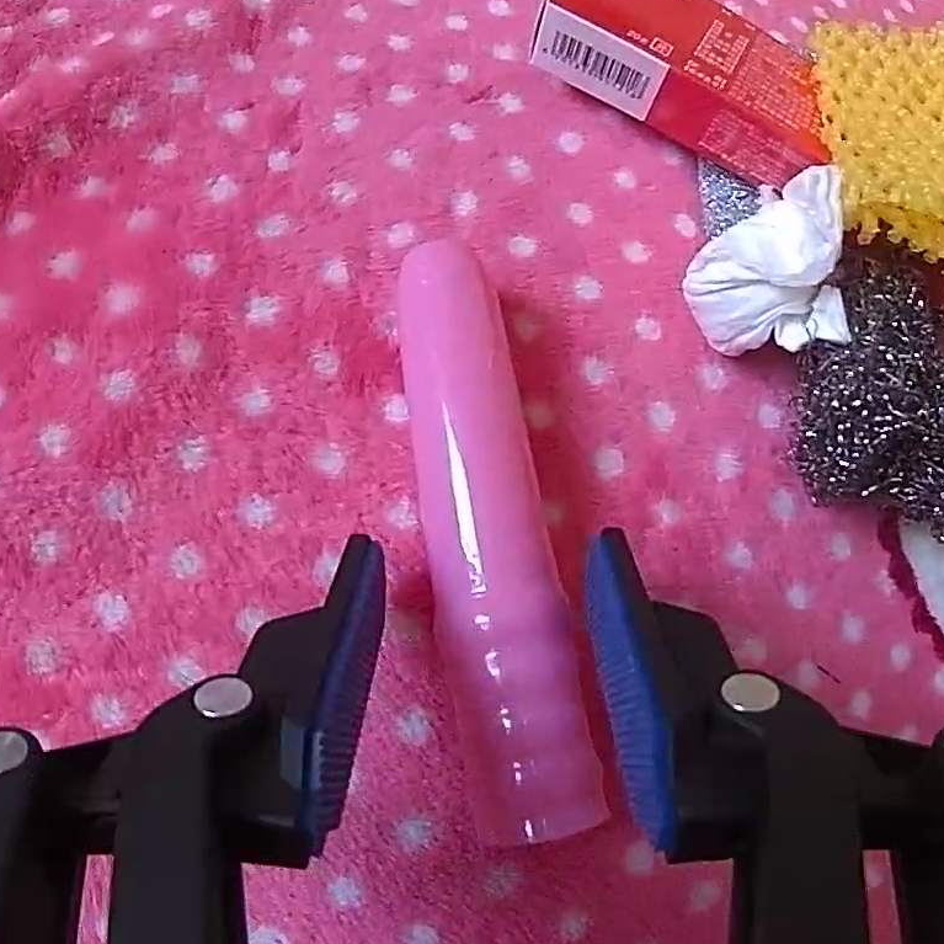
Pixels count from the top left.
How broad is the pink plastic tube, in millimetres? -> About 20mm.
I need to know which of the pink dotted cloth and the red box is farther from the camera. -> The red box.
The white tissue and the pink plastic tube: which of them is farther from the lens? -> The white tissue.
